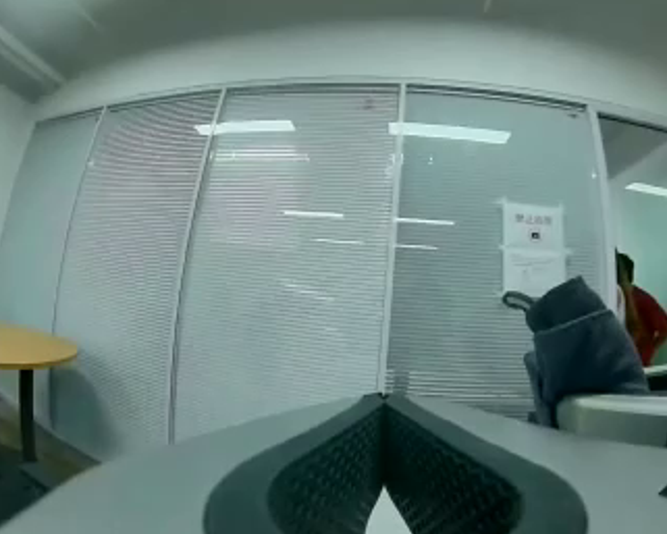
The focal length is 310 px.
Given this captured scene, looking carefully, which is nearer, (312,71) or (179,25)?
(312,71)

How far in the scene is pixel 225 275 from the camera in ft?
5.35

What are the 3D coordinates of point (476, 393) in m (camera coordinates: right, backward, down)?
(0.655, -1.331, 0.607)

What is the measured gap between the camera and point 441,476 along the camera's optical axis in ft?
0.24

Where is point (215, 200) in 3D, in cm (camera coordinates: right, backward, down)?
(-66.4, -170.5, -36.3)

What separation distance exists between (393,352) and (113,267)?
5.617 feet

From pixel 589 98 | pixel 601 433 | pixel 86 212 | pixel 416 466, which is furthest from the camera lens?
pixel 86 212

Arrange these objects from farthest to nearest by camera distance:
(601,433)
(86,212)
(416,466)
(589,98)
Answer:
1. (86,212)
2. (589,98)
3. (601,433)
4. (416,466)

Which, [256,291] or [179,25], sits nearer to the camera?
[256,291]

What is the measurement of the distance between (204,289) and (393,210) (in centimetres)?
106.4

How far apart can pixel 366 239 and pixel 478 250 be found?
21.83 inches

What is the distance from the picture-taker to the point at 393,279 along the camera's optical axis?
4.856ft

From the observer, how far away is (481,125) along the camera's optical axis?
58.74 inches

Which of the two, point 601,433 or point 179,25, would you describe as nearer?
point 601,433

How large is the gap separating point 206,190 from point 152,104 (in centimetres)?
90.5

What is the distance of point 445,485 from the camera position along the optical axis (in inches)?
2.82

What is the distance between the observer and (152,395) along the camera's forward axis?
1609mm

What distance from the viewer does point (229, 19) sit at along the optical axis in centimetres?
194.2

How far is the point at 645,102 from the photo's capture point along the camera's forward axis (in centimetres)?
126.9

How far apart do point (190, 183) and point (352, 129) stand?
98.3cm

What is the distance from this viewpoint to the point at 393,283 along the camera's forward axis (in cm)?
147.8

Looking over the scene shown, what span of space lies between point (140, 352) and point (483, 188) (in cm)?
206.2

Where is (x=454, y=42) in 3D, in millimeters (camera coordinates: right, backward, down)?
(711, -1572, -1389)
